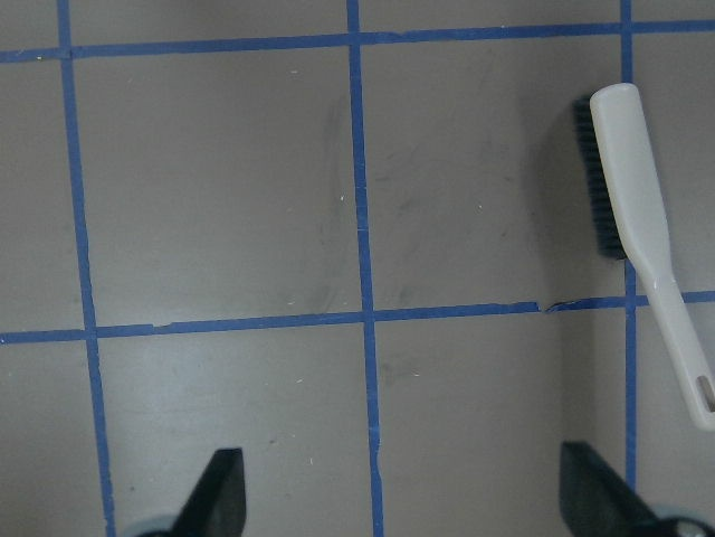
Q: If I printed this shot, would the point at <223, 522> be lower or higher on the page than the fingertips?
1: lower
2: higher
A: 1
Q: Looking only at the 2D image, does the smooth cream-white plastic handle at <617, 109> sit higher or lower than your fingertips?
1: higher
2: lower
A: 1
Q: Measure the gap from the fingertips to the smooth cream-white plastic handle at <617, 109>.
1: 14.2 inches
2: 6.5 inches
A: 1
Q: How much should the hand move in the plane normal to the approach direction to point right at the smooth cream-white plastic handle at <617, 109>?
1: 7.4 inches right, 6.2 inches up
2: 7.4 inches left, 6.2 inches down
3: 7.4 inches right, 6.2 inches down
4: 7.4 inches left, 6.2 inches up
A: 1
